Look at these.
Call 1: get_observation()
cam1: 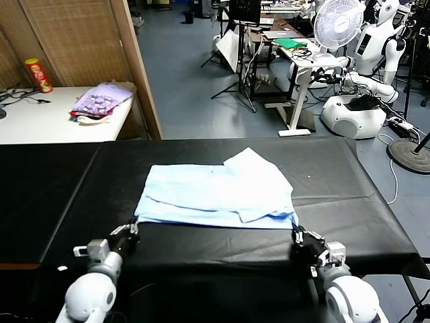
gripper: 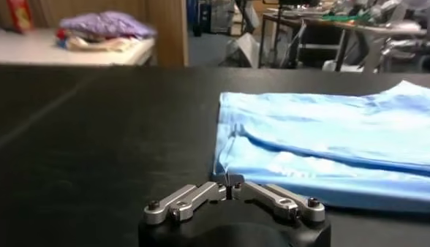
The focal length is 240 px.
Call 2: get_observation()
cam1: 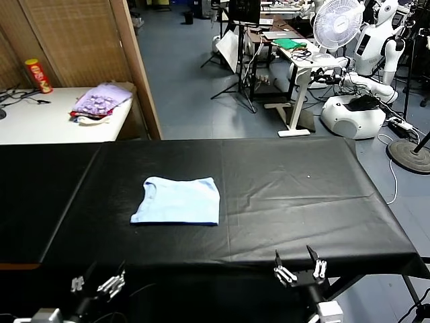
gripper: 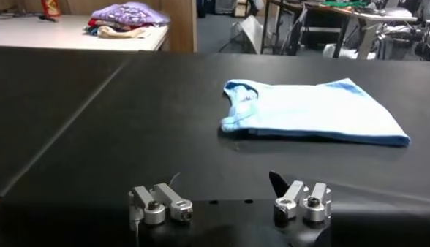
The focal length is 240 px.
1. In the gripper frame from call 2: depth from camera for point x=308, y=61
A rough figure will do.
70 centimetres.
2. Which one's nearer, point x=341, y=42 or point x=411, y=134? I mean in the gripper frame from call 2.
The closer one is point x=411, y=134.
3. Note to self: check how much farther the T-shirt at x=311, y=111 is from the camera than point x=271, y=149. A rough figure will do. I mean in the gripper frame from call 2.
It's 7 centimetres farther away.
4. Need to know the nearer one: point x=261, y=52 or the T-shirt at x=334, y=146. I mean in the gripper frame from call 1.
Looks like the T-shirt at x=334, y=146.
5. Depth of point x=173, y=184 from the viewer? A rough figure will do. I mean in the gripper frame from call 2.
30 centimetres or so.
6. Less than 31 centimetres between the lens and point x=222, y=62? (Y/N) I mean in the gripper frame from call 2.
N
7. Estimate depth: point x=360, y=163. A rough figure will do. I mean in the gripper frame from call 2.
34 centimetres.
